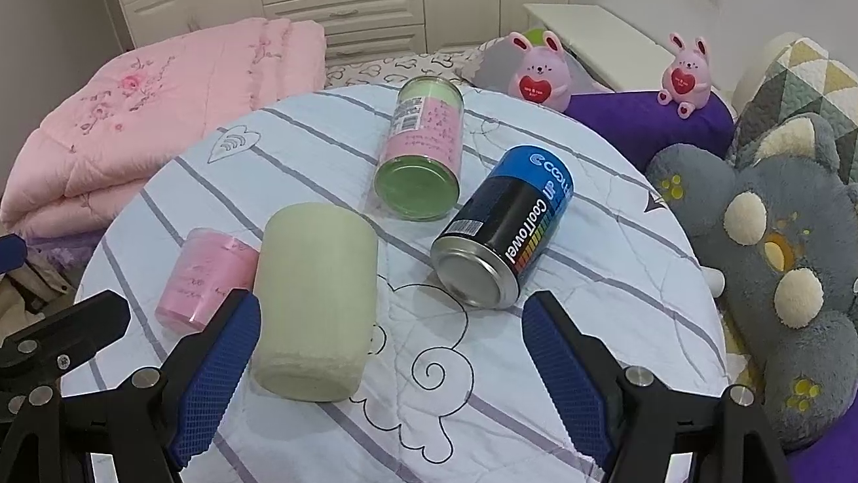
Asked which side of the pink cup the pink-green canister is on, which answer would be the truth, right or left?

Right.

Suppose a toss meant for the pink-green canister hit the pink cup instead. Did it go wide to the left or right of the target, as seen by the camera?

Left.

